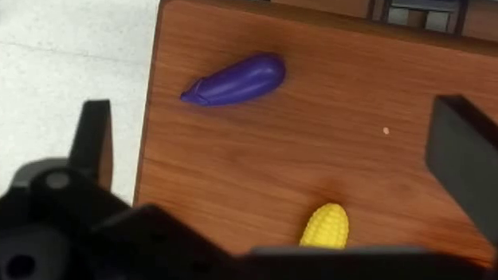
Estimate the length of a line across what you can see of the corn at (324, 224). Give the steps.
Physical size ≈ 3.3 cm
Edge pixels: (306, 224), (349, 226)
Size in the image = √((349 - 306)² + (226 - 224)²) = 43 px
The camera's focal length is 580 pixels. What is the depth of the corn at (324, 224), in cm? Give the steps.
Distance from the camera = focal length × physical size / size in the image = 580 × 3.3 / 43 = 44.5 cm
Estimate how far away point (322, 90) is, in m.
0.467
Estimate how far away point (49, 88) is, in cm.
145.4
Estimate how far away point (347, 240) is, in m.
0.495
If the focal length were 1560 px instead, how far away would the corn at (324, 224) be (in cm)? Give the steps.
Distance from the camera = focal length × physical size / size in the image = 1560 × 3.3 / 43 = 119.7 cm
